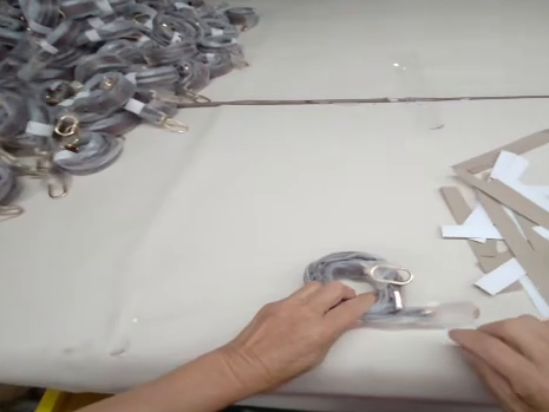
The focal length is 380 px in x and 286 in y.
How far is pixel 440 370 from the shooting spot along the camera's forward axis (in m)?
0.33

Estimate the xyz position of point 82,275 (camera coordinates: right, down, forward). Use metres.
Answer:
(-0.209, 0.102, 0.472)

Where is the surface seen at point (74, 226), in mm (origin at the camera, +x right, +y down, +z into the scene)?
(-254, 34, 550)

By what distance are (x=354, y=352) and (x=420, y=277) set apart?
117 millimetres

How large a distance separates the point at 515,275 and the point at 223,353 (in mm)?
295

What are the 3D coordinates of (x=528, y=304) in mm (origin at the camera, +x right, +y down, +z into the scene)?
(244, 126, 333)

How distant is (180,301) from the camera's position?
42.5 centimetres

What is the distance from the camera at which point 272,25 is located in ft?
3.11

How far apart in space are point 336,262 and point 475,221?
0.18 metres

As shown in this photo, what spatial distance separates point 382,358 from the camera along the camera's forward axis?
1.107 ft

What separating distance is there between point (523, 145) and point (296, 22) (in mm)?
741

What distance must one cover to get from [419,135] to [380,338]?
38.4cm

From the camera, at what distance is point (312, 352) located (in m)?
0.32

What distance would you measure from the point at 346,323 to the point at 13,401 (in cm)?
89.7

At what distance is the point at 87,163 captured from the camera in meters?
0.61

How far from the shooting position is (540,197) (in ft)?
1.36

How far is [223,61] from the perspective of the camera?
30.96 inches

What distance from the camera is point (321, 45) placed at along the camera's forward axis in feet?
2.69
